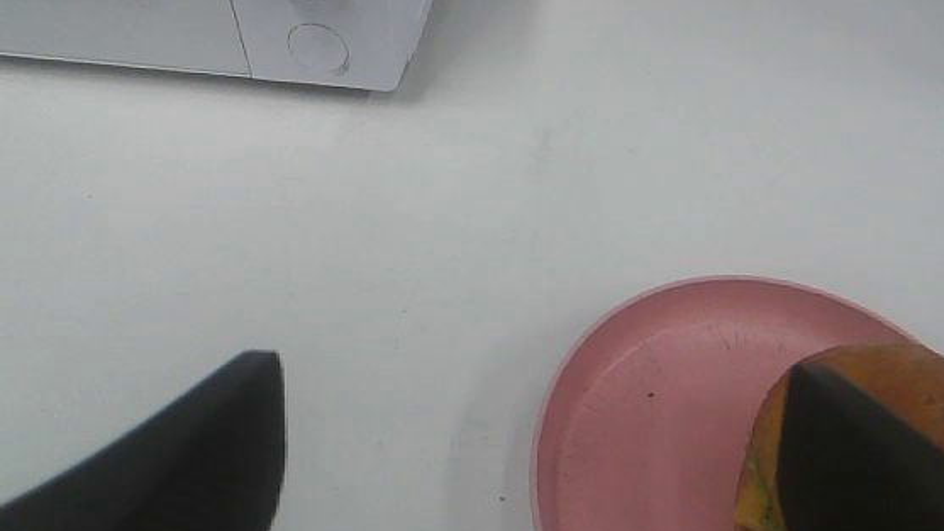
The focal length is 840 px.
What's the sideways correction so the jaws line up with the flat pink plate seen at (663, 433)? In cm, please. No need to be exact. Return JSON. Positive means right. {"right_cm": 6}
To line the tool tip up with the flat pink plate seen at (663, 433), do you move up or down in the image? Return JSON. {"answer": "down"}
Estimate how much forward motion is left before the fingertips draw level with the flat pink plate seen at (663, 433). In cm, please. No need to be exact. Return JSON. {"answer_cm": 22}
